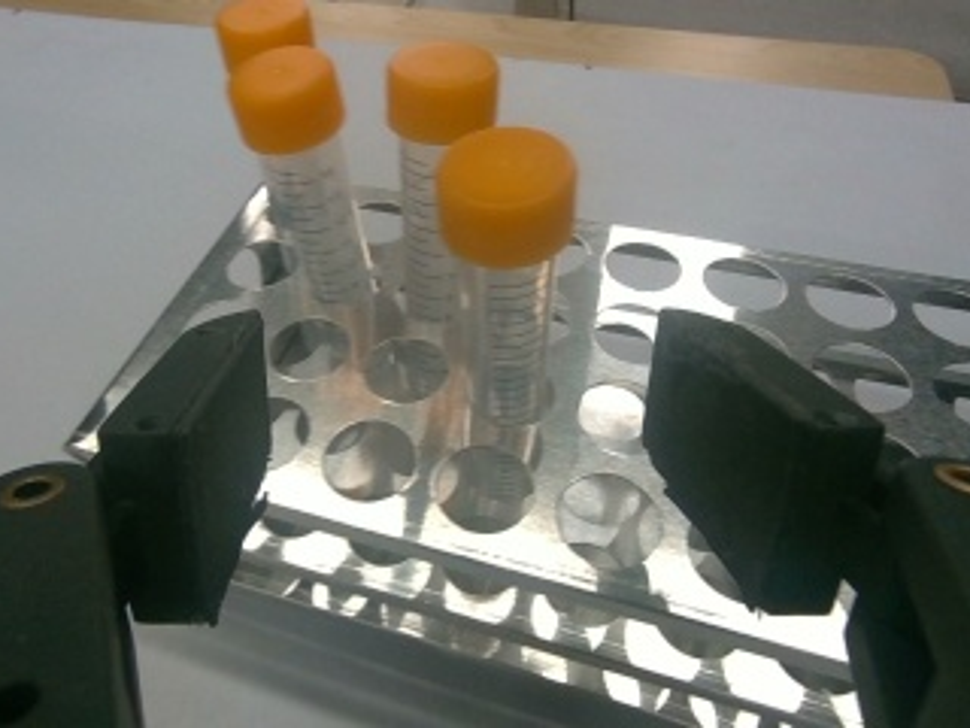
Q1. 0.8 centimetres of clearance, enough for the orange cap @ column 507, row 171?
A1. Nope.

